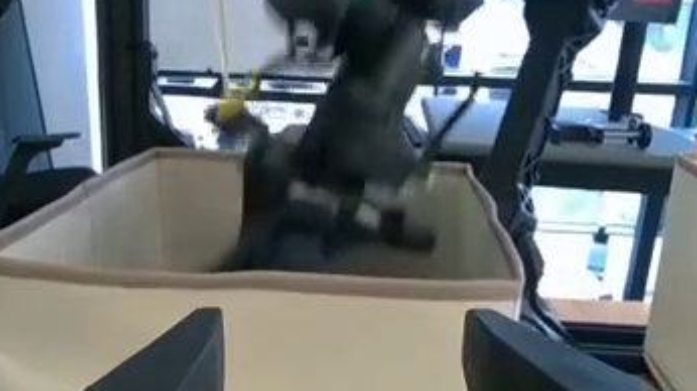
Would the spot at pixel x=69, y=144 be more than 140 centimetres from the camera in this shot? yes
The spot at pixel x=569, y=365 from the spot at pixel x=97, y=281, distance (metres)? Straight line: 0.283 metres.
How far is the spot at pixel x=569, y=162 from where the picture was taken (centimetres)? That's 112.0 centimetres.
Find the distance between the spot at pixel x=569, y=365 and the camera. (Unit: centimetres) Looks like 8.5 centimetres.
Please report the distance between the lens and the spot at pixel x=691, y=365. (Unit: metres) That's 0.591 metres.
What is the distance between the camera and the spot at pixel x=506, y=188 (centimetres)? I'd estimate 61.1 centimetres.
